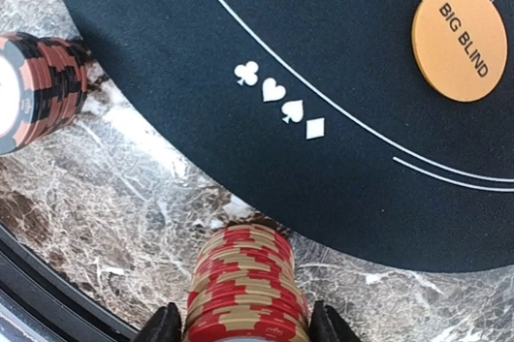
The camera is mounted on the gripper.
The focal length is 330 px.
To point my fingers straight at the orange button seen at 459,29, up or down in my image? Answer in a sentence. In this camera frame, the fingers aim at the orange button seen at 459,29 once they move up.
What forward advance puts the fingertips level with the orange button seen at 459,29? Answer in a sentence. Projected onto the approach axis, the distance from the fingertips to the orange button seen at 459,29 comes to 56 mm.
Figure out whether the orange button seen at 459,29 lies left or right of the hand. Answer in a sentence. With the gripper as reference, the orange button seen at 459,29 sits to the right.
